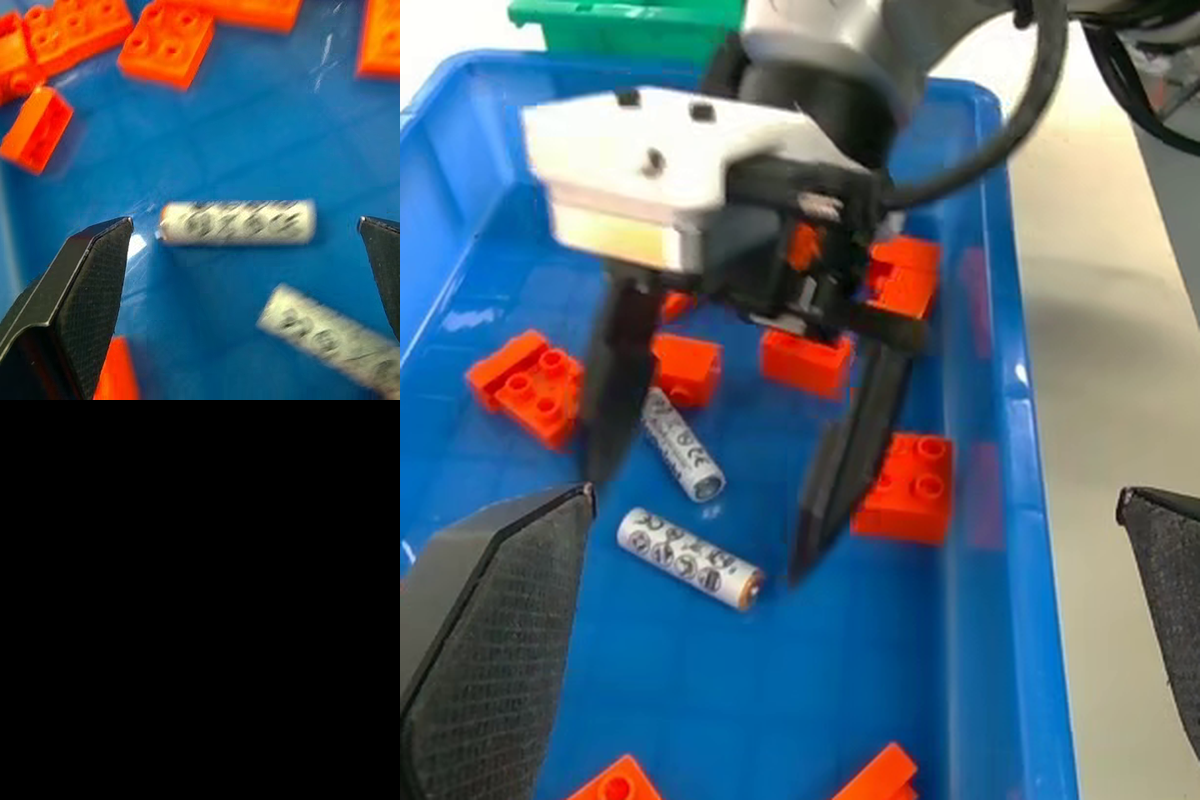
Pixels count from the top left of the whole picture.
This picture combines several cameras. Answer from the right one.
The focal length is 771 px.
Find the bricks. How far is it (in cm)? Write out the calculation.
Position in the image: (906, 485)
Endpoints: (897, 541), (914, 433)
Span in pixels = √((914 - 897)² + (541 - 433)²) = 109 px
Physical span ≈ 3.5 cm
Depth = focal length × physical span / span in pixels = 771 × 3.5 / 109 = 24.8 cm
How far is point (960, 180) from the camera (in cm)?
17.8
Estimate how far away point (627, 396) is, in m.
0.235
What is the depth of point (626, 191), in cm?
14.7
